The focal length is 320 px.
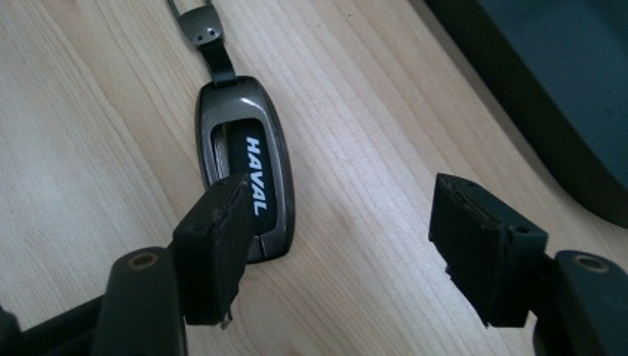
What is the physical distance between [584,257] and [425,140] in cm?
11.4

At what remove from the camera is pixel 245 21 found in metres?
0.175

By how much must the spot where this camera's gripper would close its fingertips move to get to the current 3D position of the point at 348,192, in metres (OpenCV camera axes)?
(0.009, 0.001, 0.055)

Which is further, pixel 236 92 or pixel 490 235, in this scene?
pixel 236 92

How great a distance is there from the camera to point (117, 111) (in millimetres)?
164

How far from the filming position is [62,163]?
15.9 cm

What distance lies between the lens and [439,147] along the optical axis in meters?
0.173

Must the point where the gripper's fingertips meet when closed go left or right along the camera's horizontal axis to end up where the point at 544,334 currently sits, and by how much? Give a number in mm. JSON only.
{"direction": "right", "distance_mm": 37}

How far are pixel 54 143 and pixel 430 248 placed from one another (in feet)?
0.650

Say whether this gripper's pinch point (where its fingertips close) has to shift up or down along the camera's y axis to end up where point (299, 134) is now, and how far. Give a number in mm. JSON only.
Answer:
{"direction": "up", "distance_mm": 29}

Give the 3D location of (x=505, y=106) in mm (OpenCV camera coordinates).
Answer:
(106, -39, 177)

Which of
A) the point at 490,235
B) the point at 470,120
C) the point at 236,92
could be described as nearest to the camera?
the point at 490,235

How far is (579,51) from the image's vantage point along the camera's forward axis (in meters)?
0.186

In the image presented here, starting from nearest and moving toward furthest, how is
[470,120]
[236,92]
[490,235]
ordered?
[490,235] → [236,92] → [470,120]

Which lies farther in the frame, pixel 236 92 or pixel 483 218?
pixel 236 92

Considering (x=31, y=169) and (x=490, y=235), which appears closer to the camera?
(x=490, y=235)

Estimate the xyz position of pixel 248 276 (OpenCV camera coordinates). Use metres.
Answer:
(-0.032, 0.049, 0.159)

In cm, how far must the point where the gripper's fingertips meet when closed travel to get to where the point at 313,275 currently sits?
6.5

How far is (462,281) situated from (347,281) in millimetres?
86

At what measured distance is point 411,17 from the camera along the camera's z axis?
7.16 inches

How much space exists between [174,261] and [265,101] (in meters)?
0.101

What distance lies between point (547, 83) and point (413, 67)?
7.8 cm

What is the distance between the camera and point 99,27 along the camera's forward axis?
0.555 feet

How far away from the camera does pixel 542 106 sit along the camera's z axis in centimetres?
15.7

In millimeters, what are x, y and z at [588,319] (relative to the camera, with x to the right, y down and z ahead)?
(43, 22, 50)

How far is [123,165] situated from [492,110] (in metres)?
0.198

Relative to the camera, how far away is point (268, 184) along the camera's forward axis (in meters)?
0.152
